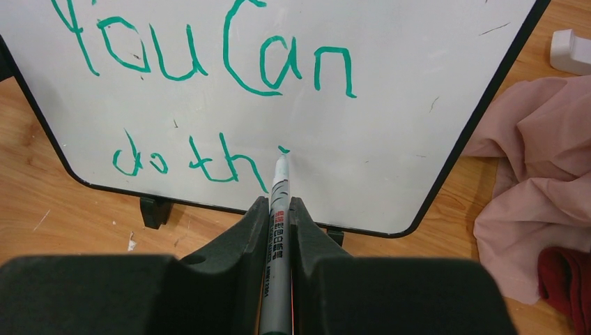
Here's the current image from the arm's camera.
closer to viewer point (68, 155) vs point (219, 254):
point (219, 254)
point (452, 303) observed depth (millimeters):
30
sensor-to-point (509, 45) distance (millimeters):
145
camera range to point (271, 87) (millimeters):
179
